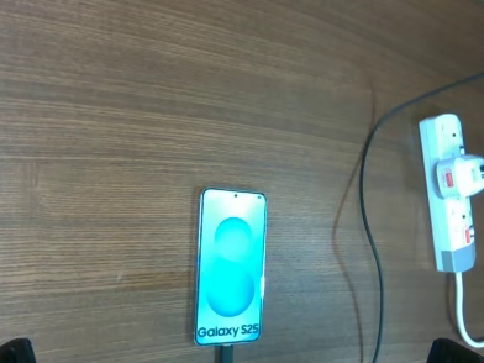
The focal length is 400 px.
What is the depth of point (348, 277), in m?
0.463
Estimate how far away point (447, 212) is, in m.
0.511
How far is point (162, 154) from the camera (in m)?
0.361
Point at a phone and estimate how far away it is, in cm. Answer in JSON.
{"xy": [231, 221], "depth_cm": 38.2}
